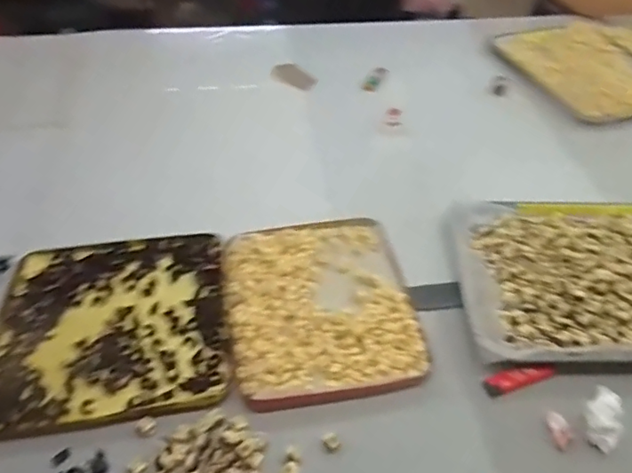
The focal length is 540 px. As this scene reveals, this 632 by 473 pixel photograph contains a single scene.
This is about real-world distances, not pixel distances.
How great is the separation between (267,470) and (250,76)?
975 mm

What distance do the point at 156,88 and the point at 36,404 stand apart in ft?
2.76

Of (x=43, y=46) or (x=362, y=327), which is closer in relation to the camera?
(x=362, y=327)

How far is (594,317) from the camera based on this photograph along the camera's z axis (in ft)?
1.89

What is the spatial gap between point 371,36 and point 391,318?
848 millimetres

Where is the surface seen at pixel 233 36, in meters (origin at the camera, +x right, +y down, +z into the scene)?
(-0.180, -0.439, 1.218)

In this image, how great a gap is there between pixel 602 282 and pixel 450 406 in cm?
24.5

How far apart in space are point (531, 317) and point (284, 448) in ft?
0.99

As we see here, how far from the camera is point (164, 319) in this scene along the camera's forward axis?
60.0 centimetres

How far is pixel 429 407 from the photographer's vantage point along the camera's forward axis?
51.8 centimetres

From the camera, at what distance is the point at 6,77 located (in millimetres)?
1093

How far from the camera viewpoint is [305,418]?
0.51 metres

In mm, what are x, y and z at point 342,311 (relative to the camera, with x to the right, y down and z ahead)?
(31, 86, 604)

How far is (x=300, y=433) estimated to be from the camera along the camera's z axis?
501 millimetres

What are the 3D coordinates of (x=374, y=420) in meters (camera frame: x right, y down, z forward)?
(0.057, 0.178, 0.515)

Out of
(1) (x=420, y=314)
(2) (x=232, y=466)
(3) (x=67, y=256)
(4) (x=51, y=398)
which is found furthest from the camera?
(3) (x=67, y=256)

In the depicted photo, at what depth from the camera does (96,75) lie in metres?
1.16

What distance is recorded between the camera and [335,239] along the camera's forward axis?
691mm

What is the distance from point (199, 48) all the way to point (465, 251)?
32.52 inches

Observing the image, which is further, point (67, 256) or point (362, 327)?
point (67, 256)

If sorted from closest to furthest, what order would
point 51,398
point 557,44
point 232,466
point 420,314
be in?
point 232,466, point 51,398, point 420,314, point 557,44

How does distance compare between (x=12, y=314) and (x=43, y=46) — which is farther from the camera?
(x=43, y=46)

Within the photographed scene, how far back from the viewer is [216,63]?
1232 millimetres
